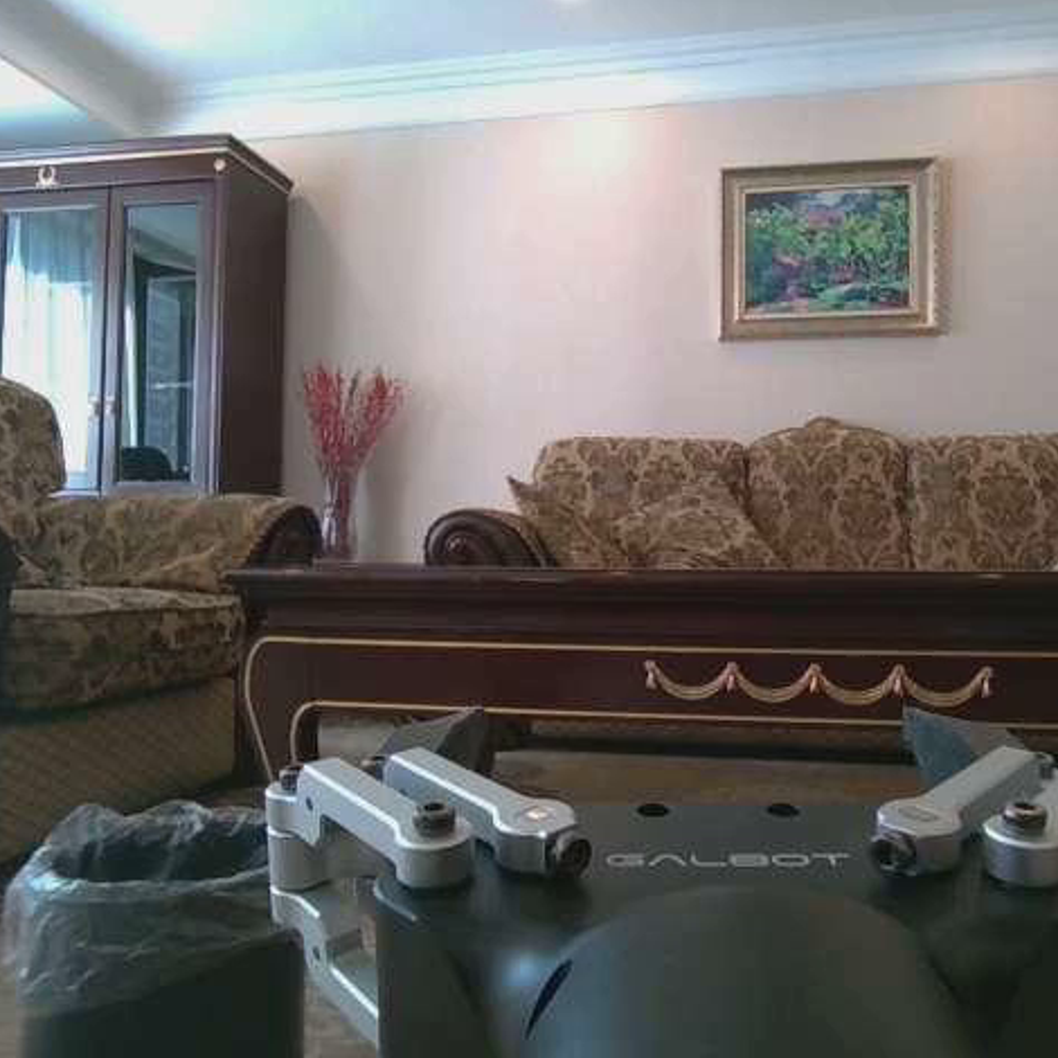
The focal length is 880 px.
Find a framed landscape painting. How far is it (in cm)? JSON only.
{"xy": [831, 246], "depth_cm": 316.6}
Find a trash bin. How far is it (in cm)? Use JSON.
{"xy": [147, 946], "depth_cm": 65.5}
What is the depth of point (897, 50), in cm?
316.5
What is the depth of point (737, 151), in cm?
325.3
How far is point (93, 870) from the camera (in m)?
0.762
